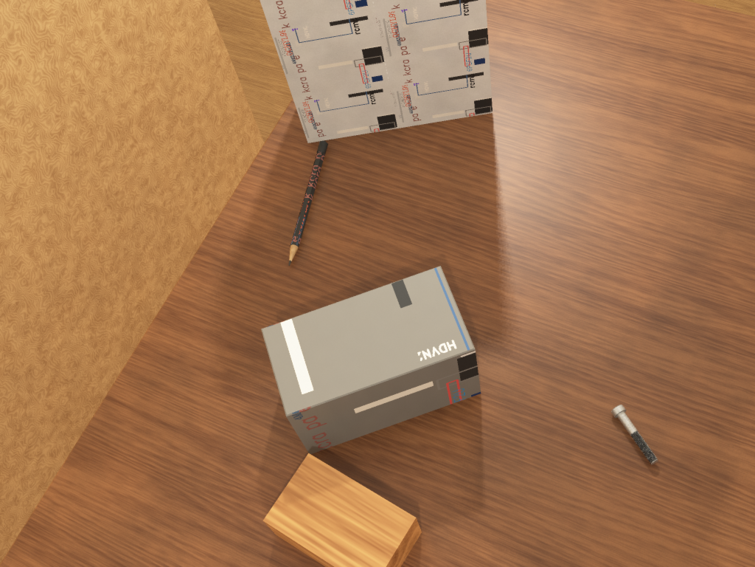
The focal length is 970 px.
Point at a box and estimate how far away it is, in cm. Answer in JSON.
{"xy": [372, 360], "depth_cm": 62.5}
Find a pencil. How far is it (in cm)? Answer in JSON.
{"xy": [307, 199], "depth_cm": 77.8}
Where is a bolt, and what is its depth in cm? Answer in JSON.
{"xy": [634, 433], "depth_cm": 64.8}
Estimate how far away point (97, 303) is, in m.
1.18
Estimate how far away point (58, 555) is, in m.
0.67
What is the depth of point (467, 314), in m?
0.72
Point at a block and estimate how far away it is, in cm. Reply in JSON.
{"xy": [341, 520], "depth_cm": 61.9}
